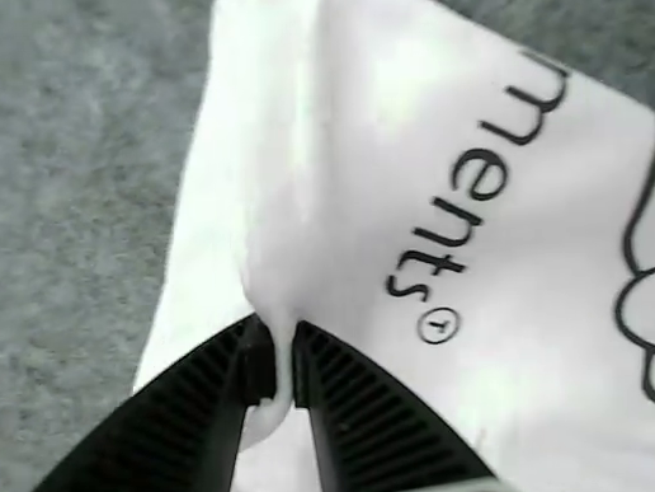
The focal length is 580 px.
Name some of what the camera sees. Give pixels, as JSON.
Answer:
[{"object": "white shirt", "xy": [444, 181]}]

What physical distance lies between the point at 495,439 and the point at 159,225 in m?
0.097

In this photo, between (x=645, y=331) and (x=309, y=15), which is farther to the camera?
(x=645, y=331)

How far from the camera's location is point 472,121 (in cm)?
12.3

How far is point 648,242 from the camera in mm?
136

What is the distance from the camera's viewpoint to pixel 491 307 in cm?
14.1

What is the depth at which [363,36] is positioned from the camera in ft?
0.374

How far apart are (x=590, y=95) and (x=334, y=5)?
0.188 ft

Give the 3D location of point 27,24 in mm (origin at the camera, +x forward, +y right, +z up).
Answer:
(111, -59, 44)

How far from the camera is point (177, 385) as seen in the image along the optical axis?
0.102 m

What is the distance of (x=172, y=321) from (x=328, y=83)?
71mm

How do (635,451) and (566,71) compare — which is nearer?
(566,71)

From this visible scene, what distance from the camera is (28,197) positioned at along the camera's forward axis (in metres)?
0.128

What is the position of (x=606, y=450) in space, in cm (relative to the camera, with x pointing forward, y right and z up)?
(14.7, 6.8, -5.0)

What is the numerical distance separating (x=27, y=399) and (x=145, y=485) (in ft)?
0.297

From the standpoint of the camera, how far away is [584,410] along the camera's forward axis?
0.145 metres

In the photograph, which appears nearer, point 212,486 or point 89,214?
point 212,486

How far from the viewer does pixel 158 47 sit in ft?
0.378
